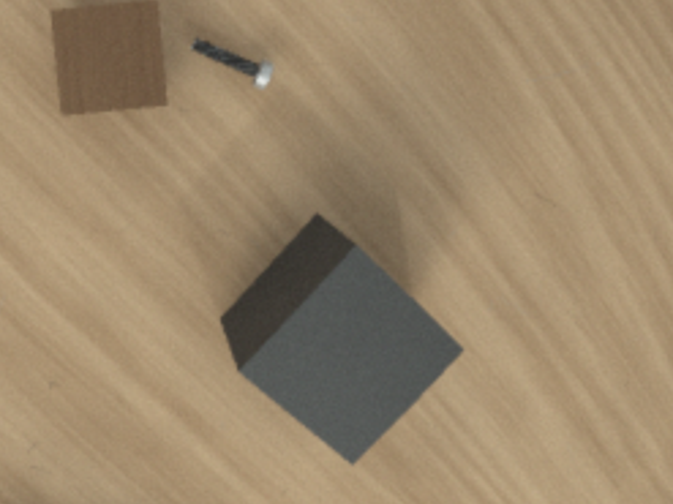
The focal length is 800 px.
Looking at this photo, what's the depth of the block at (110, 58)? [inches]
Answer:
8 inches
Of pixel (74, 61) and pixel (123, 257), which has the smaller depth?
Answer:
pixel (74, 61)
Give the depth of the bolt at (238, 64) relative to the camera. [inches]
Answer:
9 inches
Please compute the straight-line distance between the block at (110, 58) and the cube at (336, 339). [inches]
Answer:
4 inches
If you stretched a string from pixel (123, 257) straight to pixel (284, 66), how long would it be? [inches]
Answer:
3 inches
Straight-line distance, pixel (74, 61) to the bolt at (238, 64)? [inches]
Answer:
2 inches
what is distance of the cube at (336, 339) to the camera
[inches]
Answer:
9 inches
